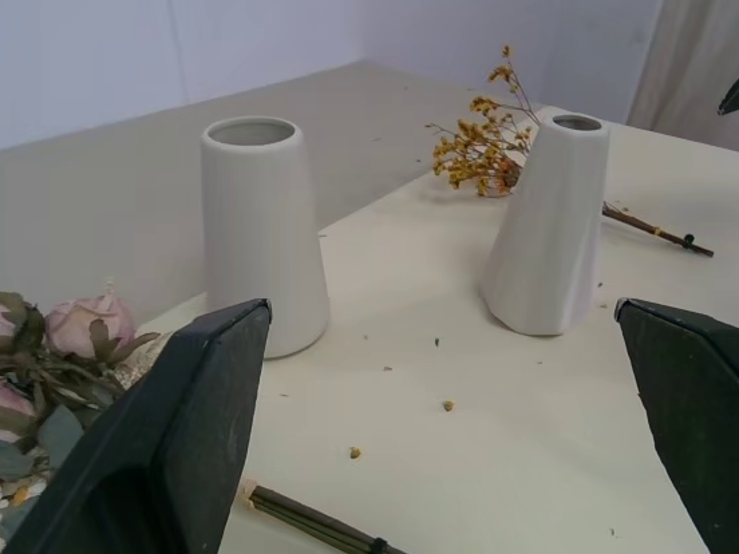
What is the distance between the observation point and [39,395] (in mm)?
255

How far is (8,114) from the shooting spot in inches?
23.99

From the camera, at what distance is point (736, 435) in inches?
2.64

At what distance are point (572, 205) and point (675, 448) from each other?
0.839 ft

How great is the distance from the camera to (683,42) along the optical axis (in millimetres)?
1304

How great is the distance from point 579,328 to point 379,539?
0.22 m

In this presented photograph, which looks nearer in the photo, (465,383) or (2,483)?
(2,483)

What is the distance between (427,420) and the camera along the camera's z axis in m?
0.30

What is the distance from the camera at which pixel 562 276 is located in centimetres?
34.0

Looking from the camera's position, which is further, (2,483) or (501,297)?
(501,297)

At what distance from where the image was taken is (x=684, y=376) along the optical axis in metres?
0.08

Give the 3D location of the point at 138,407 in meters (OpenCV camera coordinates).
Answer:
(-0.028, 0.016, 0.065)

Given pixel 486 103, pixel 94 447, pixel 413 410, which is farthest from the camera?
pixel 486 103

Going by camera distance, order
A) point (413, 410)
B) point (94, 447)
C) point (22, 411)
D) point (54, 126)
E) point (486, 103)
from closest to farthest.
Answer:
point (94, 447) → point (22, 411) → point (413, 410) → point (486, 103) → point (54, 126)

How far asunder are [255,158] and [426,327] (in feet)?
0.56

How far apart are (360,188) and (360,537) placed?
0.38 meters

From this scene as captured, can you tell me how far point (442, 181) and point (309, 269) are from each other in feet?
0.93

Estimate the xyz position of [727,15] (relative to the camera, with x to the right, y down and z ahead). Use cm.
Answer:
(87.9, -64.5, 124.1)

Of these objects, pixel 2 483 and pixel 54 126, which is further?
pixel 54 126

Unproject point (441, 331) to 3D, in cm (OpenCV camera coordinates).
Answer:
(5.0, 3.8, 36.8)

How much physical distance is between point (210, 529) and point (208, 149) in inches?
9.29

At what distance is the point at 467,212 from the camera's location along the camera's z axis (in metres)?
0.52

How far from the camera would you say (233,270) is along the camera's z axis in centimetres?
30.8
